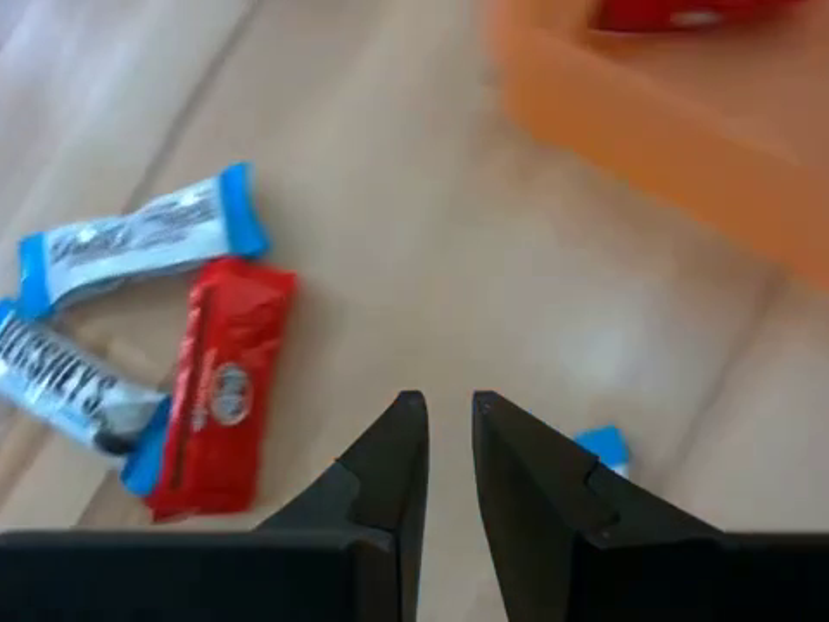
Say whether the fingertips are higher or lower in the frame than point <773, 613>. higher
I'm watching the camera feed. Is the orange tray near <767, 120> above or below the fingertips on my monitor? above
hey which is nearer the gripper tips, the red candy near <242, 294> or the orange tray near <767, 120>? the red candy
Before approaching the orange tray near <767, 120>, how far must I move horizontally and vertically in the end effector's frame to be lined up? right by 4.5 inches, up by 2.1 inches
